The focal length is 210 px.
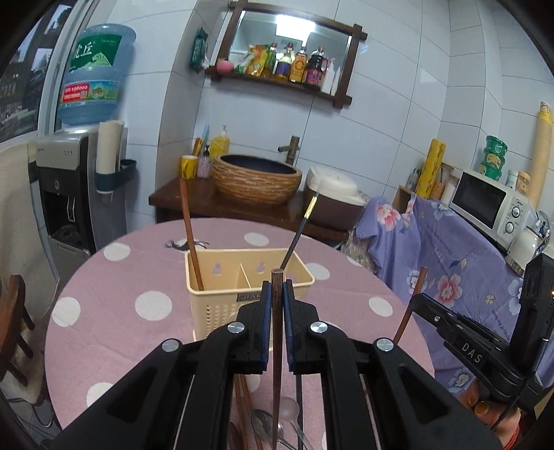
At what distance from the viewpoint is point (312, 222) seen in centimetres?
79.7

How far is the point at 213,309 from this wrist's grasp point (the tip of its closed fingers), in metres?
0.107

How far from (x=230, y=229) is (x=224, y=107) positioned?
74.6 cm

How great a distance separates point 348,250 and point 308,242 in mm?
261

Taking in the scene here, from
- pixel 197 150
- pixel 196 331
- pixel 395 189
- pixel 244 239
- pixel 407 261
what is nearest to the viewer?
pixel 196 331

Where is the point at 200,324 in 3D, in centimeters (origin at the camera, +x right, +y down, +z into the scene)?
(-8.5, 10.2, 21.0)

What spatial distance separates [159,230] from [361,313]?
21.69 inches

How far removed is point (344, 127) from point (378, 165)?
319 millimetres

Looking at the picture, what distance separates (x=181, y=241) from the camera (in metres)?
0.502

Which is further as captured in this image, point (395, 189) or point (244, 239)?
point (395, 189)

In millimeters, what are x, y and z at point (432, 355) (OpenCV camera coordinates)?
(633, 501, 577)

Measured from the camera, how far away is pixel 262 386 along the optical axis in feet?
0.790

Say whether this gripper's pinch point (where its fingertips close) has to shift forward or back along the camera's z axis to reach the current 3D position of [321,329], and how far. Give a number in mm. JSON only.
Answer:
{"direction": "back", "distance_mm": 57}

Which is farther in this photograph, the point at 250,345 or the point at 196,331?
the point at 196,331

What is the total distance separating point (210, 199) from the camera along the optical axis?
775mm

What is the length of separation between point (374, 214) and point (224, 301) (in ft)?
2.496

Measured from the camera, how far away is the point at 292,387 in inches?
9.78

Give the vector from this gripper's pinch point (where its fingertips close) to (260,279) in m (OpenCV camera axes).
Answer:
(-0.023, 0.031, 0.160)

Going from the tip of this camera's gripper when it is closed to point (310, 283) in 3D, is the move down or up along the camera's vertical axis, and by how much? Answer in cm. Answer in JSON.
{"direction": "down", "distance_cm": 2.3}

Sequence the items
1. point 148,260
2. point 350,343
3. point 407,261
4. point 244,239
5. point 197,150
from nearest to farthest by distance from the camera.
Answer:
point 350,343 → point 148,260 → point 244,239 → point 407,261 → point 197,150

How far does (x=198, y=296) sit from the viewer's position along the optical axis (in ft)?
0.606

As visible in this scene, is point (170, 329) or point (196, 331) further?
point (170, 329)

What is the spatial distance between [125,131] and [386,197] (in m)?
1.457

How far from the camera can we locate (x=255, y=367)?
64 mm

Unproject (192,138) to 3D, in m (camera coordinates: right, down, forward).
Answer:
(-0.460, -0.509, 1.012)

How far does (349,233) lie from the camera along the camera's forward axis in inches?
31.97

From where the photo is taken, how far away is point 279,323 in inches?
4.62
